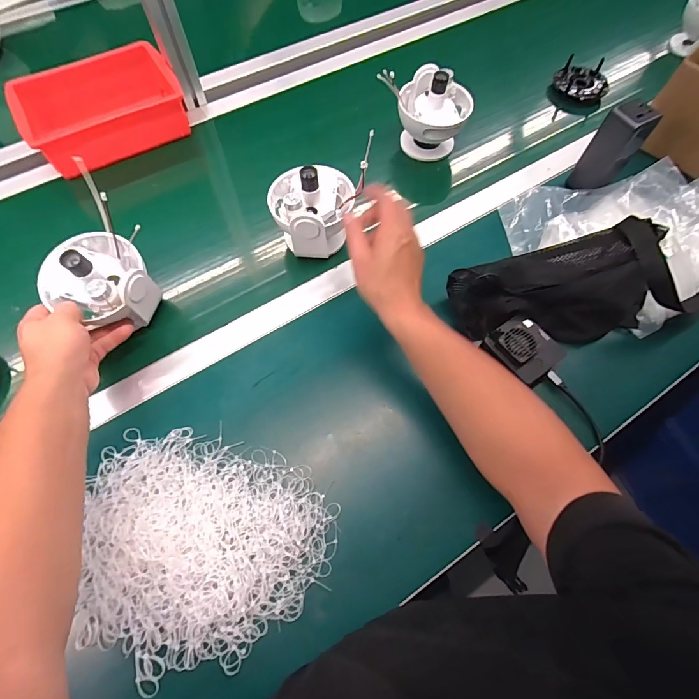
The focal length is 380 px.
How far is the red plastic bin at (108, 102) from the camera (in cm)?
64.1
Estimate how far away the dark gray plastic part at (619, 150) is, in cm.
56.5
